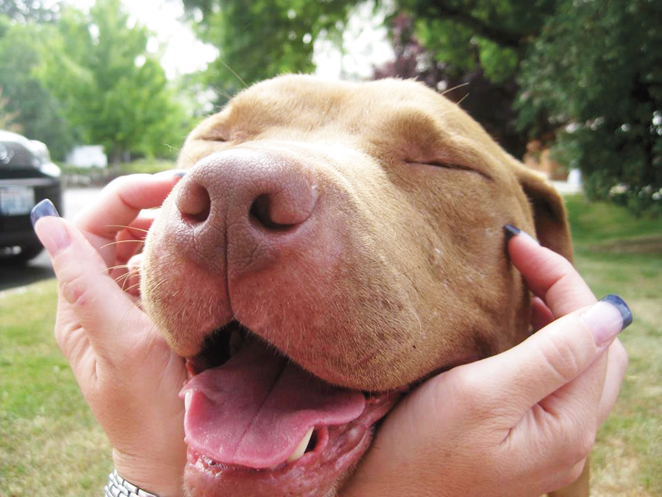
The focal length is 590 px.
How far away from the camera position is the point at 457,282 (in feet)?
7.48

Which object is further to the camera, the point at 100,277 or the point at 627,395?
the point at 627,395

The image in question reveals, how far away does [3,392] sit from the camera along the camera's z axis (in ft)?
11.7

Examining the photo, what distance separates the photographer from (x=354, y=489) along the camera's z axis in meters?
1.92

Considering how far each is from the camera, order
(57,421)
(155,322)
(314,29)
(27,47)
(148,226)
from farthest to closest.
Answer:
(27,47) > (314,29) > (57,421) > (148,226) > (155,322)

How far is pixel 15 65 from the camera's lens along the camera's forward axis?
160ft

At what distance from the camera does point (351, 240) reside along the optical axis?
5.44 feet

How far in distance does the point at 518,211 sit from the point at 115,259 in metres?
1.85

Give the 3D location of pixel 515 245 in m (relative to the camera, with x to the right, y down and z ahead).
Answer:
(0.78, -0.01, 2.48)

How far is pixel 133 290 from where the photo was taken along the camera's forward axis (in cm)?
260

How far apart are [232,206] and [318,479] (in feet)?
2.87

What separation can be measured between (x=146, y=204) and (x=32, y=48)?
5222 cm

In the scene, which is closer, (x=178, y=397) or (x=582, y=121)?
(x=178, y=397)

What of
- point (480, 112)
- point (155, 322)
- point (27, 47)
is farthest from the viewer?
point (27, 47)

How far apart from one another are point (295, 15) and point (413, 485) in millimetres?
13835

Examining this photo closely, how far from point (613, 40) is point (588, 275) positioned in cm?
410

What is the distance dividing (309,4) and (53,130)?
45.8 m

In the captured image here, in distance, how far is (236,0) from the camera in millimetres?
12844

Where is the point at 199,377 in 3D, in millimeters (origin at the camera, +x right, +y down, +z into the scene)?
(-425, 415, 1898)

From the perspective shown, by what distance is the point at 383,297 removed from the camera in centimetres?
174

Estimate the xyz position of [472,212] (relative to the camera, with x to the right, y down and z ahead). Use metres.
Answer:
(0.59, -0.15, 2.45)

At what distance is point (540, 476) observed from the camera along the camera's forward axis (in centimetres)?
186

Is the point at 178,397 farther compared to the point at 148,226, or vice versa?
the point at 148,226
